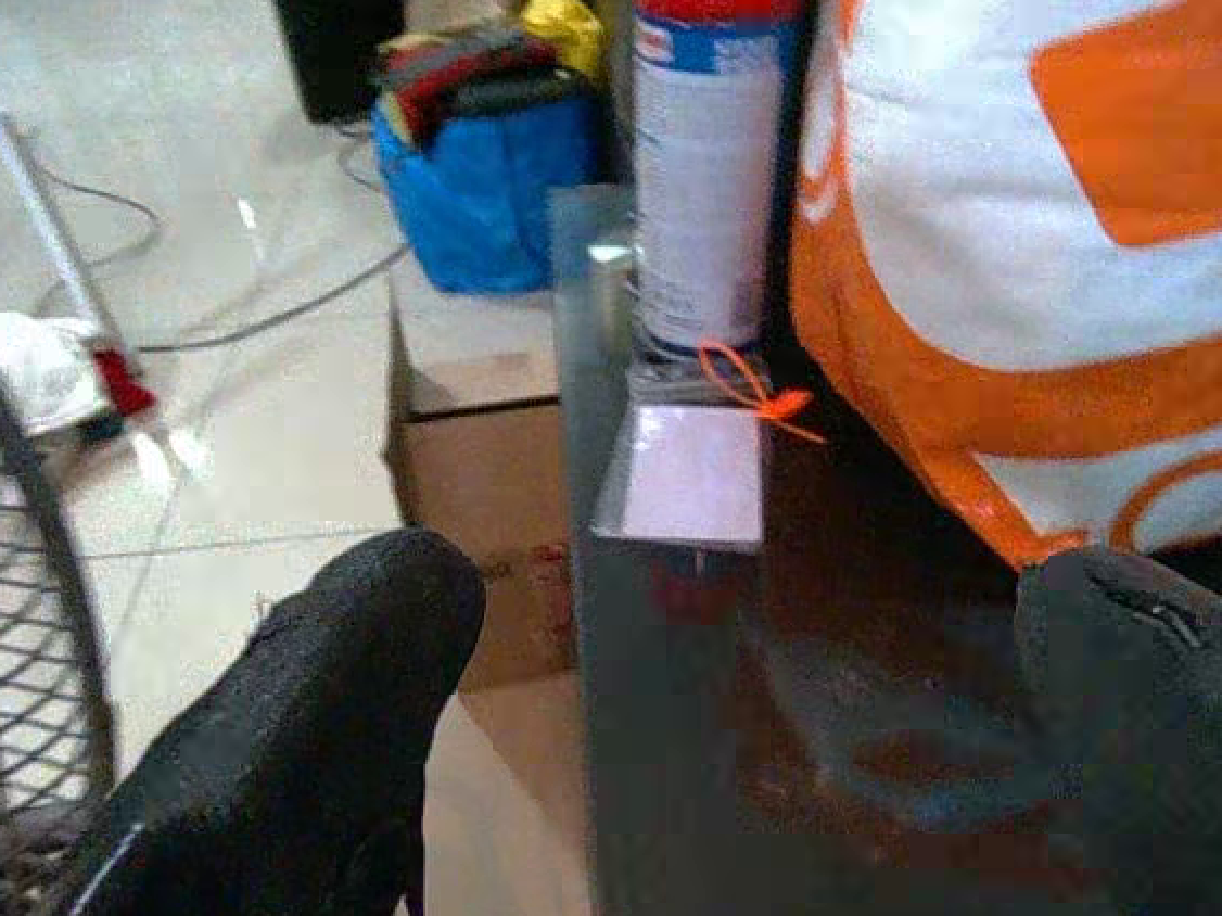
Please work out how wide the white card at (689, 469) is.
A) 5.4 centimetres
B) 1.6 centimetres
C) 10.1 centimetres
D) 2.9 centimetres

A

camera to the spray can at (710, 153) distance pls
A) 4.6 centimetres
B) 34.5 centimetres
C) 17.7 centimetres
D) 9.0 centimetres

B

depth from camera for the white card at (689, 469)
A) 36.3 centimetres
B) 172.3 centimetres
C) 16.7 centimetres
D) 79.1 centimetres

A

